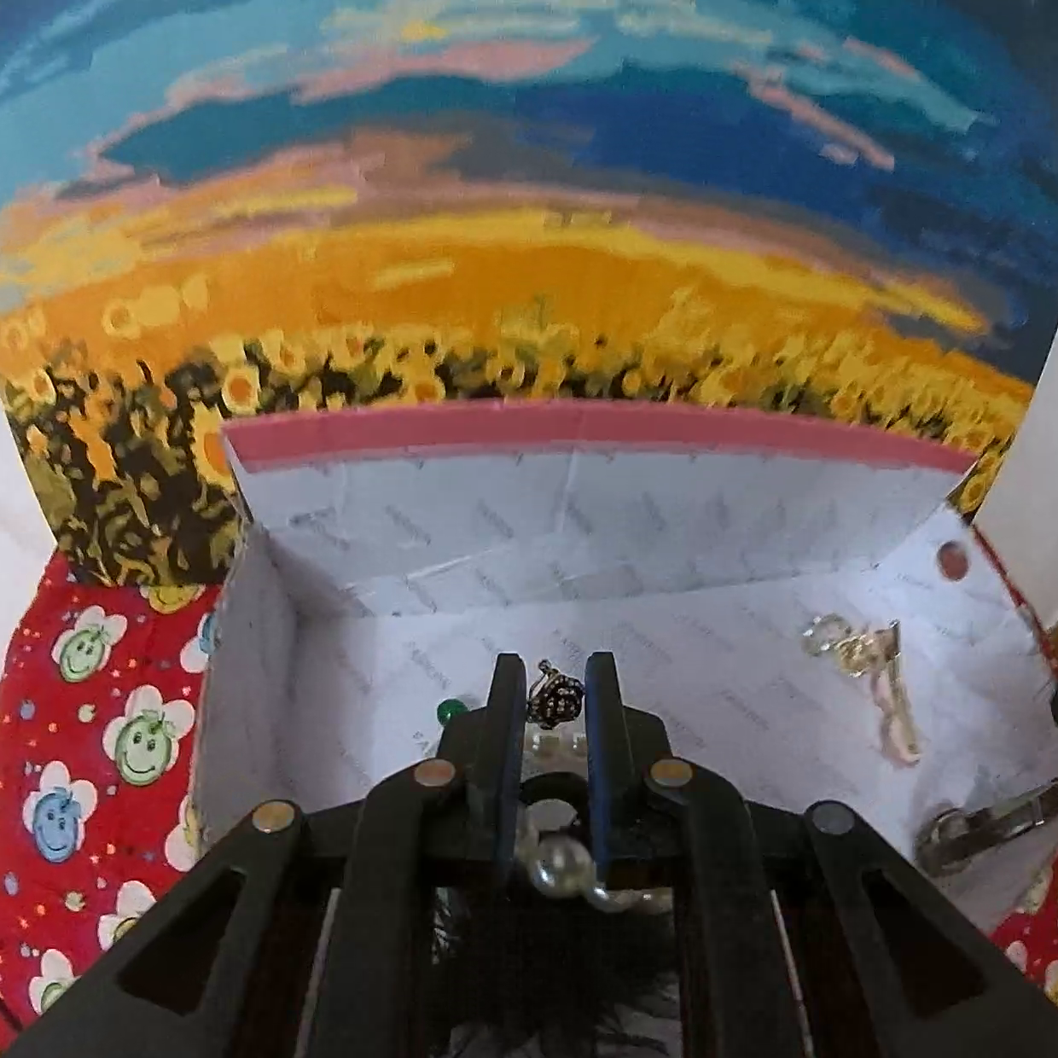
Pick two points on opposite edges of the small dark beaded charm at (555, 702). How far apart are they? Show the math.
Real span ~ 1.4 cm
Edge pixels: (546, 727), (565, 675)
Apparent span = sqrt((565 - 546)**2 + (727 - 675)**2) = 55 px
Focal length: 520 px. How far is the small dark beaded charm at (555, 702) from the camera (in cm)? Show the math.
Depth = focal length * real span / apparent span = 520 * 1.4 / 55 = 13.2 cm
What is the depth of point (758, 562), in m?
0.21
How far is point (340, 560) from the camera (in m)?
0.16
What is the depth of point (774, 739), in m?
0.16
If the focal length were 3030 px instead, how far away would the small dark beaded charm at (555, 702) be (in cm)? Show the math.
Depth = focal length * real span / apparent span = 3030 * 1.4 / 55 = 77.1 cm
